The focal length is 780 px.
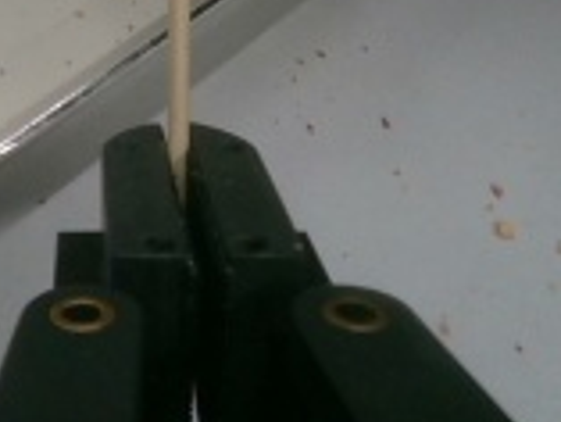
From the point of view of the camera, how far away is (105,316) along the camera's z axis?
0.069 metres

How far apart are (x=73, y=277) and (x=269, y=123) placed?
0.307 ft

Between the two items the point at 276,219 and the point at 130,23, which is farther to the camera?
the point at 130,23

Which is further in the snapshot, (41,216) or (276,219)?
(41,216)

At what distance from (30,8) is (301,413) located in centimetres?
12.0

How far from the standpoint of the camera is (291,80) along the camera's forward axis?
0.584ft

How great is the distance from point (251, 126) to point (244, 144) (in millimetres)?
73

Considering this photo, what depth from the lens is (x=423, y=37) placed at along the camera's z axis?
0.198 m

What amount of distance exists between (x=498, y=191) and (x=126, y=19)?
0.289ft

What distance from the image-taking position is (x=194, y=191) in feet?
0.293

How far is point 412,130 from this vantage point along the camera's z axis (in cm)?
18.2

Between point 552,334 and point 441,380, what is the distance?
0.108 meters

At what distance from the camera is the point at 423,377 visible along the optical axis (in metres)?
0.067

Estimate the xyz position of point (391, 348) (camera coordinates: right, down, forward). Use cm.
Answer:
(0.9, 1.1, 7.0)

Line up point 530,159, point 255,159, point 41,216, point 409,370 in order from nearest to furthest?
point 409,370
point 255,159
point 41,216
point 530,159

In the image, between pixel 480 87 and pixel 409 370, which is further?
pixel 480 87

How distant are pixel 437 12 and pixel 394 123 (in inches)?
1.60

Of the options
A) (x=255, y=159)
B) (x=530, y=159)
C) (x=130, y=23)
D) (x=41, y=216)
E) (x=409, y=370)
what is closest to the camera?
(x=409, y=370)

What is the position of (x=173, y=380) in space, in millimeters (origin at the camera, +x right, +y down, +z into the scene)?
(-11, 17, 79)

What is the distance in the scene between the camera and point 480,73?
198 mm

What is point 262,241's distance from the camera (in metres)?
0.079

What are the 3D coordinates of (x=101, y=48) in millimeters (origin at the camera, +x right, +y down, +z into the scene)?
(-38, -35, 161)

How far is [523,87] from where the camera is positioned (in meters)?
0.200
